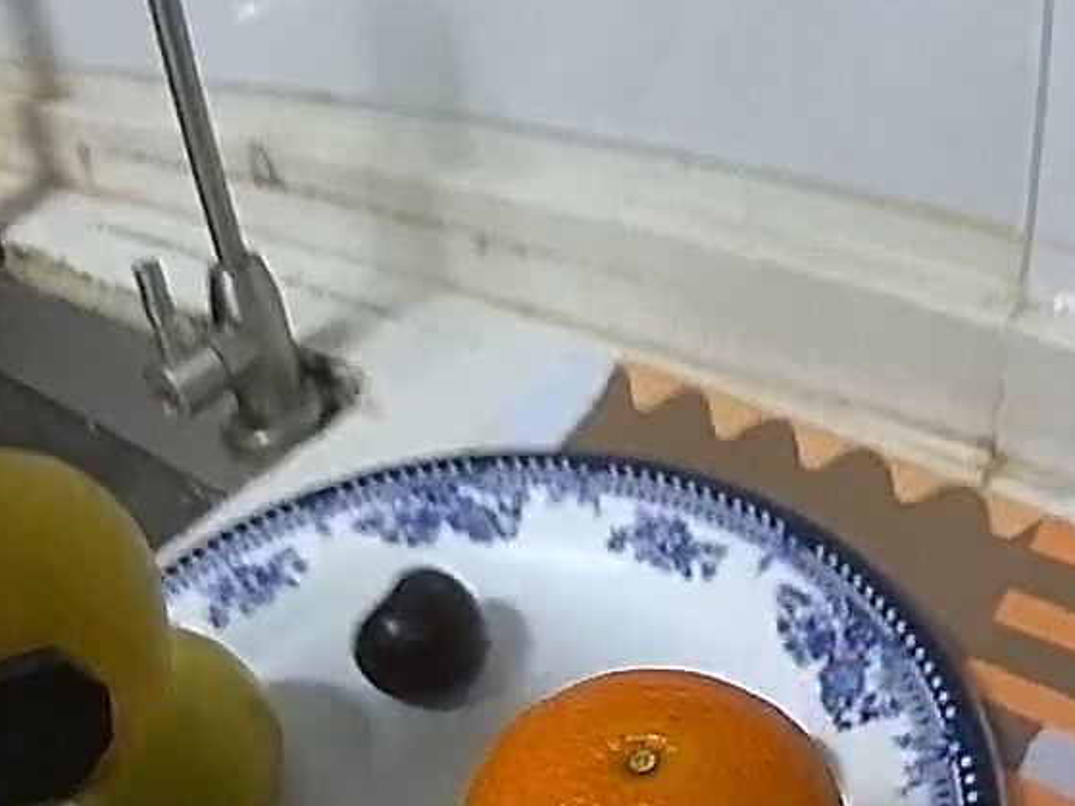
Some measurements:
### please estimate depth for the dark round fruit at pixel [420, 645]
A: 22 inches
B: 15 inches
C: 10 inches
D: 7 inches
C: 10 inches

### Ignore everything else; how wide is the dark round fruit at pixel [420, 645]?
1 inch

